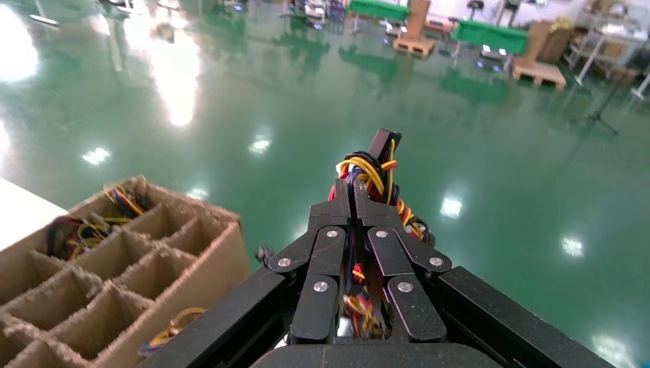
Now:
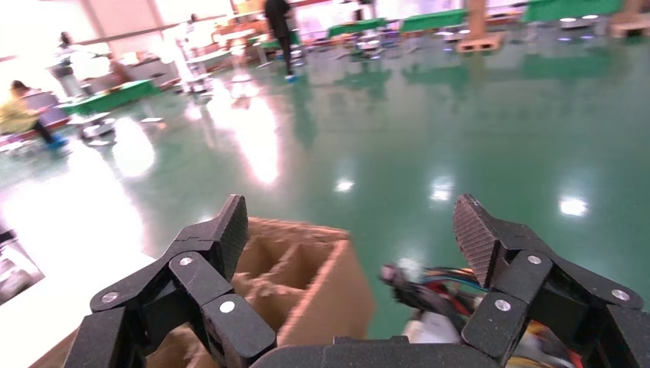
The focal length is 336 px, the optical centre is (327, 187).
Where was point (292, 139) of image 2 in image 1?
[214, 90]
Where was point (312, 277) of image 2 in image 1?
[204, 247]
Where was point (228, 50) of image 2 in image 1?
out of view
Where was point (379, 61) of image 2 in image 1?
[320, 32]
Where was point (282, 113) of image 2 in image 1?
[209, 58]
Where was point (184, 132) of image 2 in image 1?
[87, 47]
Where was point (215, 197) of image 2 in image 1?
[114, 134]
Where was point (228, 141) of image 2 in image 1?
[142, 73]
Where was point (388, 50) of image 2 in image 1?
[331, 23]
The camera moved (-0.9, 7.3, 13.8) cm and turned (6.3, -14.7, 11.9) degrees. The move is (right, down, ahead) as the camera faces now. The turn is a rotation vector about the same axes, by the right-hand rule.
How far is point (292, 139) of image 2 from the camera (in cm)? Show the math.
Same point in image 1: (214, 90)
Lens distortion: small
Corrected for the turn = (214, 90) rotated by (-6.3, 14.7, -11.9) degrees = (293, 148)
Disparity in y = 148 - 139 = 9 px, too small to triangulate
Depth ≈ 354.6 cm
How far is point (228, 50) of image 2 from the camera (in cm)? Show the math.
Same point in image 1: out of view, so can't triangulate
Depth ≈ 713.8 cm
